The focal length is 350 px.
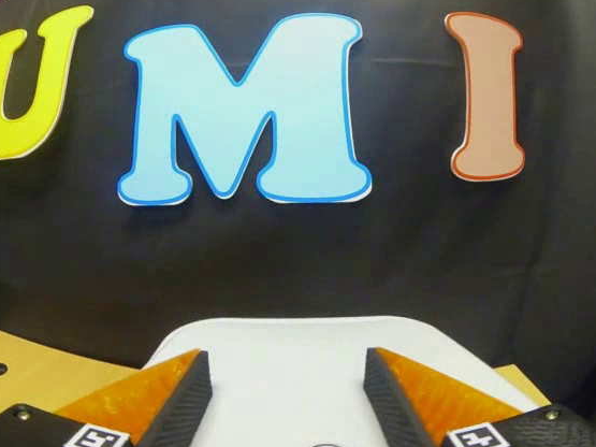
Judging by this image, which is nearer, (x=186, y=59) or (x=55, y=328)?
(x=186, y=59)

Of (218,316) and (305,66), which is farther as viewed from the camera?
(218,316)

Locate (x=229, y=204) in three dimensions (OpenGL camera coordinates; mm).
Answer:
(-91, 28, -445)

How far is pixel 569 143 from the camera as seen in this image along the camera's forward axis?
446 mm

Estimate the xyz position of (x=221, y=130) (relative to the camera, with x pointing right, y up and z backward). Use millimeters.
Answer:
(-98, 136, -419)

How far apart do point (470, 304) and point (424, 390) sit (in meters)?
0.49

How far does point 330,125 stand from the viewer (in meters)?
0.42

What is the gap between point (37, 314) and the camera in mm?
509

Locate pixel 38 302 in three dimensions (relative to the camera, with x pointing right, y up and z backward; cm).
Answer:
(-49.5, -17.9, -50.0)

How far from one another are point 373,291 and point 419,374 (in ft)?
1.26

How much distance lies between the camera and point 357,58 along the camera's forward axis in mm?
407

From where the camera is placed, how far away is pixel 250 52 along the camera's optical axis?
40.6 cm

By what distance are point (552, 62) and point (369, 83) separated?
373 mm

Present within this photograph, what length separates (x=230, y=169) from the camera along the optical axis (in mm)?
429

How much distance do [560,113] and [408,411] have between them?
0.61 m

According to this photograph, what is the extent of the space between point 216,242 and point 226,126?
0.586ft

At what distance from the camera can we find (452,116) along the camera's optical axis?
0.43m

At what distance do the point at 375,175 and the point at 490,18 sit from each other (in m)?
0.37

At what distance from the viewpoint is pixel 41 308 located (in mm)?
504

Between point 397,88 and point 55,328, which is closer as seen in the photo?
point 397,88

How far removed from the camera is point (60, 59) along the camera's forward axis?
39.5 centimetres
